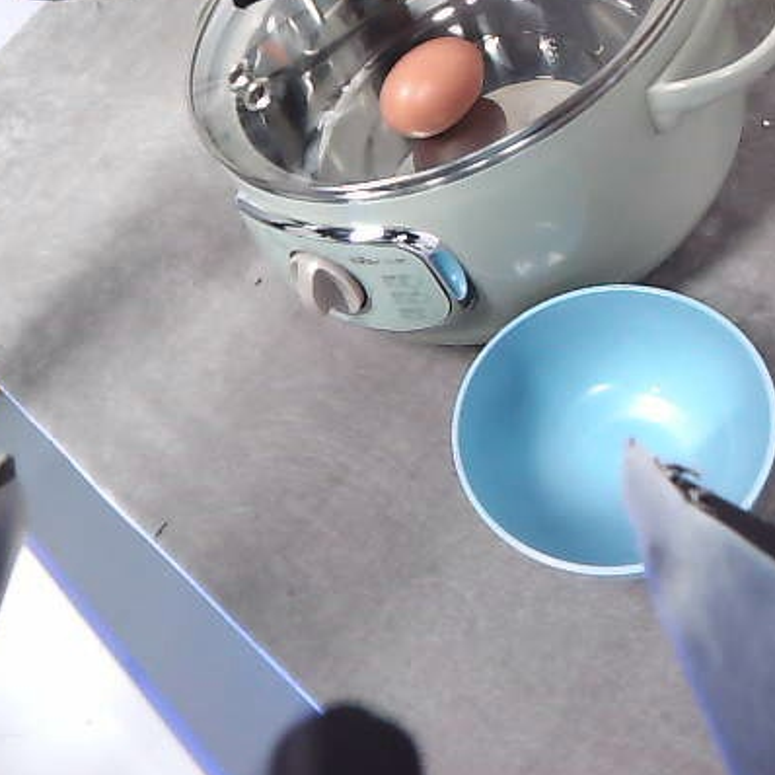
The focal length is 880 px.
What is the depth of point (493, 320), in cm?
39.2
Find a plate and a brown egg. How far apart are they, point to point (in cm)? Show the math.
Plate: at (485, 431), depth ≈ 37.8 cm
Brown egg: at (433, 86), depth ≈ 43.6 cm
Offset in the image plane ≈ 16.4 cm
Depth offset = 43.6 - 37.8 = 5.8 cm
Distance = sqrt(offset in the image plane^2 + depth offset^2) = sqrt(16.4^2 + 5.8^2) = 17.4 cm
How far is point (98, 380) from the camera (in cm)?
55.2
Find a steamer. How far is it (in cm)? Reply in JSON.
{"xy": [550, 236], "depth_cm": 35.5}
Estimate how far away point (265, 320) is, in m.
0.52
